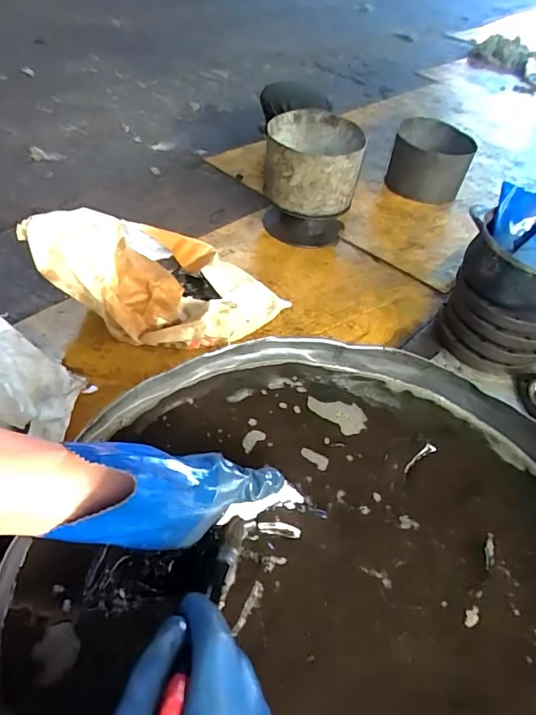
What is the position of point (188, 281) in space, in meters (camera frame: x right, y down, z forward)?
(-0.217, -0.207, 1.318)

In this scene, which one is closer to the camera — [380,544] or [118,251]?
[380,544]

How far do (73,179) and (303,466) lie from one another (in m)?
1.57

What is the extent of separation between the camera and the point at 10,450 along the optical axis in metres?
0.35

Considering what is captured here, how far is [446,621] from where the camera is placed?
431 mm

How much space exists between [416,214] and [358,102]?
124.7cm

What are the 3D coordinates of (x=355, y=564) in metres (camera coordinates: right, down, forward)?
(0.083, 0.196, 0.457)

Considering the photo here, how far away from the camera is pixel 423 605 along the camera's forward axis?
438 millimetres

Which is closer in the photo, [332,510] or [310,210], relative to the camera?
[332,510]

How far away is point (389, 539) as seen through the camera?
1.566 feet

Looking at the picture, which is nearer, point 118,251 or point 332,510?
point 332,510

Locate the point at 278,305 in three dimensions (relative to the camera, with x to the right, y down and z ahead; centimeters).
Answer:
(2.6, -13.6, 127.2)

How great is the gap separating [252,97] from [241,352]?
1999 mm

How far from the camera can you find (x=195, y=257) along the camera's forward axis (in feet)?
4.38

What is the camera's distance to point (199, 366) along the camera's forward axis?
573 mm

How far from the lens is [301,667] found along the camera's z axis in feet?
1.29

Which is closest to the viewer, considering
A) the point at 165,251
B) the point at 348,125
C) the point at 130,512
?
the point at 130,512

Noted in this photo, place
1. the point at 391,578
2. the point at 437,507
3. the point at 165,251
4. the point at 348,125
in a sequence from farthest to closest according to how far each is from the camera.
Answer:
the point at 348,125 > the point at 165,251 > the point at 437,507 > the point at 391,578

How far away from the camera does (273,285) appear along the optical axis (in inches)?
53.34

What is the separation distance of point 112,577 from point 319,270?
3.721ft

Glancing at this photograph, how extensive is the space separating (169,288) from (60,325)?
0.35 metres

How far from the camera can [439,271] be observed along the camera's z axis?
56.55 inches

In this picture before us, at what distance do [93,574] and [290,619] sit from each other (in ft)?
0.58
